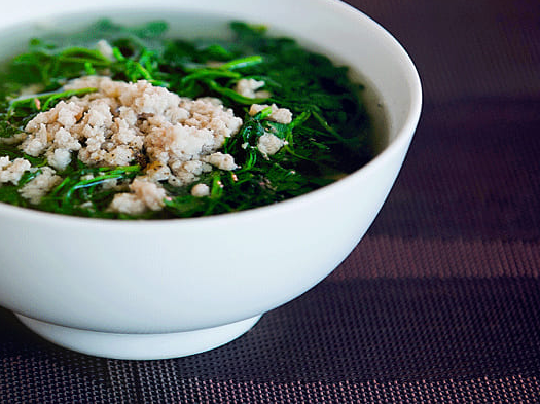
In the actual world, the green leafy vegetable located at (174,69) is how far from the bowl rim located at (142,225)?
14.6 cm

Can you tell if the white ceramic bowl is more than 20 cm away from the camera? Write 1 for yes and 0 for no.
1

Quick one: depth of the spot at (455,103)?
57.3 cm

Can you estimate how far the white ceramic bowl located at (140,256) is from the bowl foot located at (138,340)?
6.6 cm

